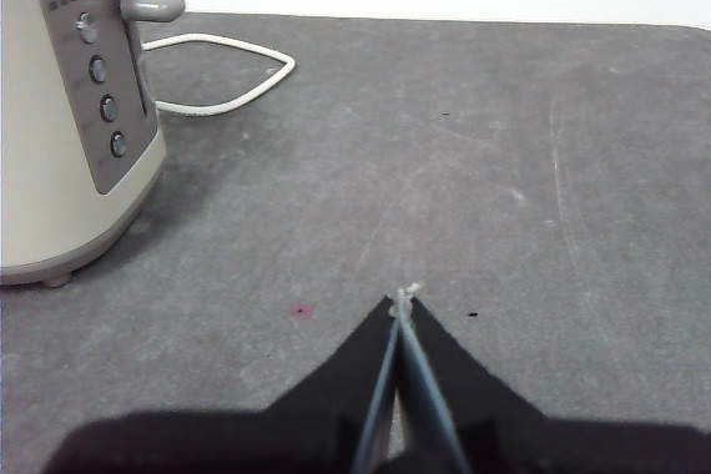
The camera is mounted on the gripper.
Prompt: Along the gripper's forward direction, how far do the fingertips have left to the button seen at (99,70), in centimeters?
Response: 16.8 centimeters ahead.

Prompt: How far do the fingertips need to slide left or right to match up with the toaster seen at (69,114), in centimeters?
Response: Best guess: 15.6 centimeters left.

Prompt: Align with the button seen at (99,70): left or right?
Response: Should be left.

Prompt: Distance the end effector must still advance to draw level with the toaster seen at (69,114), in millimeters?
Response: About 141 millimeters, forward only.

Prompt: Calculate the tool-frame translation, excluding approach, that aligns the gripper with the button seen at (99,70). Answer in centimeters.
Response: Move 15.2 centimeters left and 3.1 centimeters up.

